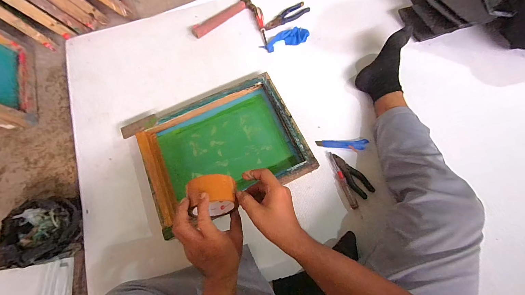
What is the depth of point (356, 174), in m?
0.675
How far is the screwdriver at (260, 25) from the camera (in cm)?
88.7
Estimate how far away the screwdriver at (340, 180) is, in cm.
67.2
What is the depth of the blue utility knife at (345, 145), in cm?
72.9
